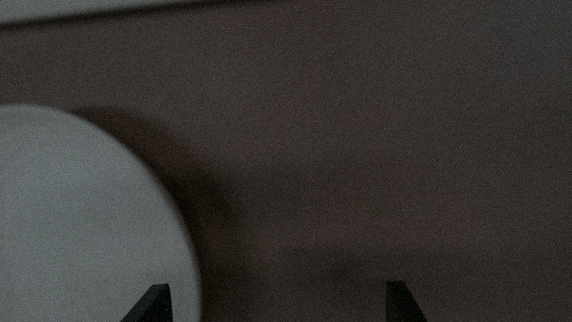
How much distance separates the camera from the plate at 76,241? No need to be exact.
Estimated at 0.22 m.
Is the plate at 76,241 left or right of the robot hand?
For the plate at 76,241, it's left.
